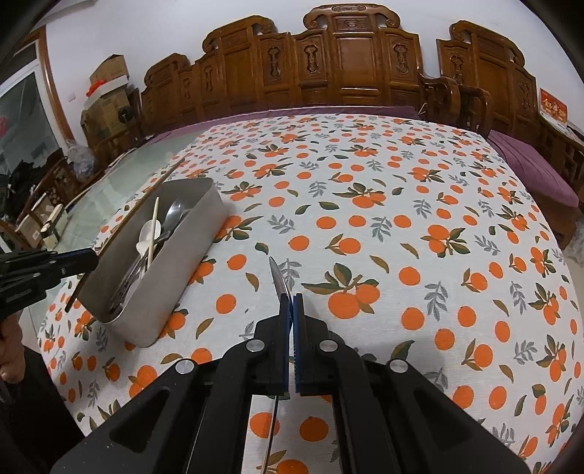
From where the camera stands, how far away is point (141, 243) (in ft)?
0.788

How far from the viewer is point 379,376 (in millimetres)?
66

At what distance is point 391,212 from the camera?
9.57 inches

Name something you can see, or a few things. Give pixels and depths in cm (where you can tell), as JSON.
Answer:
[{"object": "tray", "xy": [190, 255], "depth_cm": 22.0}, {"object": "metal spoon", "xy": [277, 279]}, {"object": "purple bench", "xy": [529, 164]}]

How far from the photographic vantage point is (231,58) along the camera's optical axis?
3.318 ft

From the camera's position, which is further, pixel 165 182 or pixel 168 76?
pixel 168 76

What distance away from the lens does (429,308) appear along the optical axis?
159mm

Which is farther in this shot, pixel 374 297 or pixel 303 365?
pixel 374 297

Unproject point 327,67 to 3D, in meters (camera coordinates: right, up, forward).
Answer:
(0.198, 0.954, 0.910)

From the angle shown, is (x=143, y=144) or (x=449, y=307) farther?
(x=143, y=144)

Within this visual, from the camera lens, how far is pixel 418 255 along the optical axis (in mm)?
197

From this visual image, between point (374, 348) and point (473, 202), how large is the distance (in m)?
0.250

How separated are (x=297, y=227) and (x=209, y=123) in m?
1.335

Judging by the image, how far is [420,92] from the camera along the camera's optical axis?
794 millimetres

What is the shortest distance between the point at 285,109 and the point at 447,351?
1.241 meters

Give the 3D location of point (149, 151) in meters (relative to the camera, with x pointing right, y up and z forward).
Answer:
(-0.562, 0.378, 0.707)

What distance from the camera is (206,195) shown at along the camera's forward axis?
0.233 metres

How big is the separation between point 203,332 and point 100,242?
0.338 m
